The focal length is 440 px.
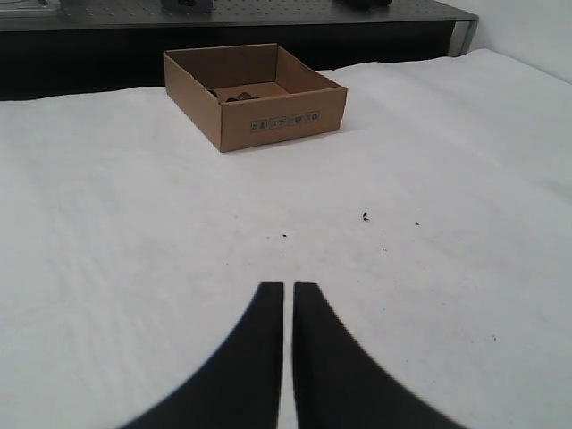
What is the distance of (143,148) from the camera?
0.407 m

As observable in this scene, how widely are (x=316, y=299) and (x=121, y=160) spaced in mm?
327

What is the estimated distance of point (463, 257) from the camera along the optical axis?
336 mm

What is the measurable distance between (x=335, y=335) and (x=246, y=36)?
56.5 centimetres

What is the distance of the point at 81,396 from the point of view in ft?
0.712

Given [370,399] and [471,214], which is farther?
[471,214]

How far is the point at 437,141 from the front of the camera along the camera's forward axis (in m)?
0.493

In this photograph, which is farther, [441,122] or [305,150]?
[441,122]

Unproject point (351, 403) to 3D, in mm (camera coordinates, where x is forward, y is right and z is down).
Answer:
(65, 10, 31)

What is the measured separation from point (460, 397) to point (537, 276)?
0.446ft

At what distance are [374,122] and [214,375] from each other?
47.1 centimetres

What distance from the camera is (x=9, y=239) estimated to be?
29.5 cm

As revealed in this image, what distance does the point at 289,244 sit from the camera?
32.4 cm

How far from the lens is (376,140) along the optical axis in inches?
18.90

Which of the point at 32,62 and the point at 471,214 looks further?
the point at 32,62

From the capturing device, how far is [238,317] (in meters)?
0.266

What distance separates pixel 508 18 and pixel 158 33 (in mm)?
613

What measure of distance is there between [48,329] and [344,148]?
310mm

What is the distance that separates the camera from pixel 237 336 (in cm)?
8.7

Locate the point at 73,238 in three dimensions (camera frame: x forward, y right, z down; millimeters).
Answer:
(304, -145, 29)

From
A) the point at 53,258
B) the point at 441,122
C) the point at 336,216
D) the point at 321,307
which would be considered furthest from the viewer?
the point at 441,122

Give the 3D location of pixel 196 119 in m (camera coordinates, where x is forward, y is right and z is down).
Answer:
(0.450, -0.092, -0.078)

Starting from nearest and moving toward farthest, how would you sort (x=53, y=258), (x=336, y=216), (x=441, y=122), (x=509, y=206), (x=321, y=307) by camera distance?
(x=321, y=307) < (x=53, y=258) < (x=336, y=216) < (x=509, y=206) < (x=441, y=122)
